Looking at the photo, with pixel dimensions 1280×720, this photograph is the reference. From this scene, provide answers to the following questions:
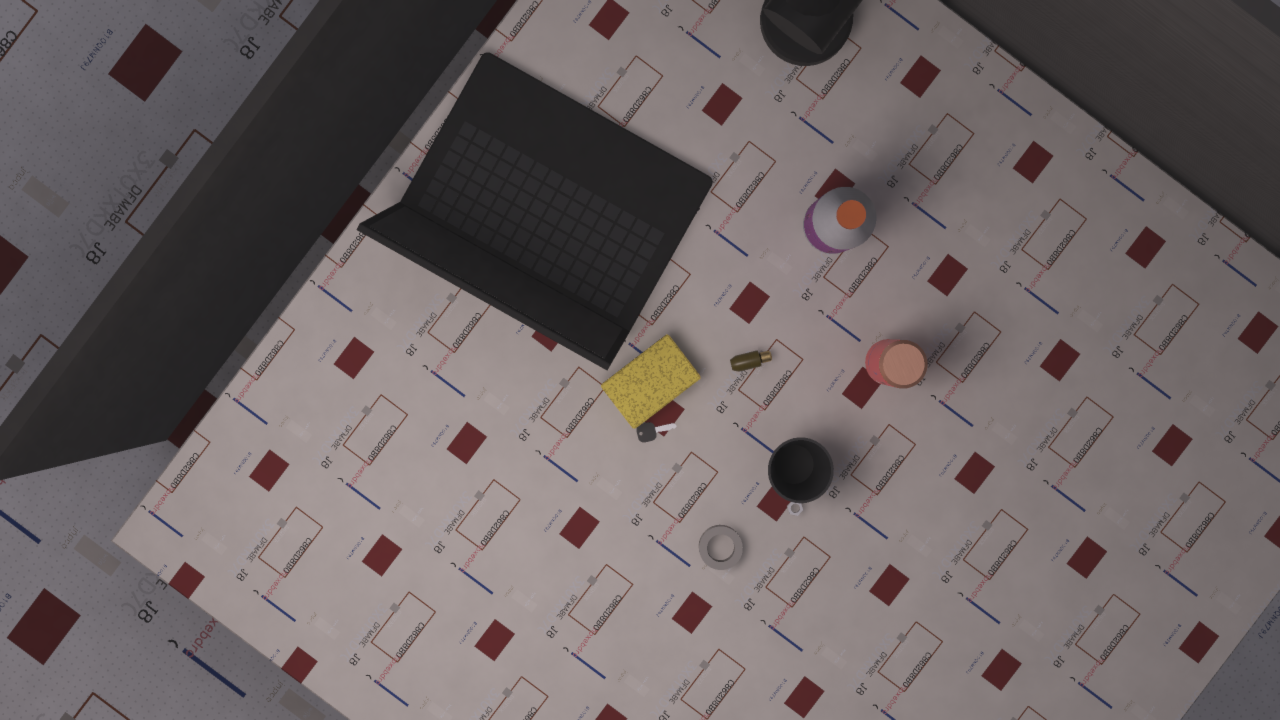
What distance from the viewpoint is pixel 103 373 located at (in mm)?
2247

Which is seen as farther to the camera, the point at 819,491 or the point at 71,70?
the point at 71,70

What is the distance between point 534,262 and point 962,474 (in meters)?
0.553

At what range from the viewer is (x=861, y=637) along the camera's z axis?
219.1cm

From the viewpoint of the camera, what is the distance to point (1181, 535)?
2.189 meters

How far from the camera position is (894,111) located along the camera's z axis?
218.1 cm

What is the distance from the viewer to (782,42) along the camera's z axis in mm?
2144

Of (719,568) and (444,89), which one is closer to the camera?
(719,568)

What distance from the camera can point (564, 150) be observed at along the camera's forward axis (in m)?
2.169

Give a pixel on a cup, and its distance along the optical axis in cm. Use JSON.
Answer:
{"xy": [800, 470], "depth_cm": 218.4}

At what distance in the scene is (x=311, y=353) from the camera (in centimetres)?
218.5

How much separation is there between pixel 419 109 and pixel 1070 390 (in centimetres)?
117.4

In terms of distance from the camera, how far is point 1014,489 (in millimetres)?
2188

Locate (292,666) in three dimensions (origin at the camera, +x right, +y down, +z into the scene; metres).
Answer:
(-0.403, 0.356, 2.192)

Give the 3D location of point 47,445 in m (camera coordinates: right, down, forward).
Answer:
(-0.703, 0.101, 2.240)

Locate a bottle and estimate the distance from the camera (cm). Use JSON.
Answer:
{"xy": [839, 220], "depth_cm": 197.8}

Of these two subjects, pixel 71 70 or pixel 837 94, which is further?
pixel 71 70

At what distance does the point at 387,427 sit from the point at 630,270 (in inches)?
13.20

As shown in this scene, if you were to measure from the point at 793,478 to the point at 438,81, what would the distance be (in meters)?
1.029
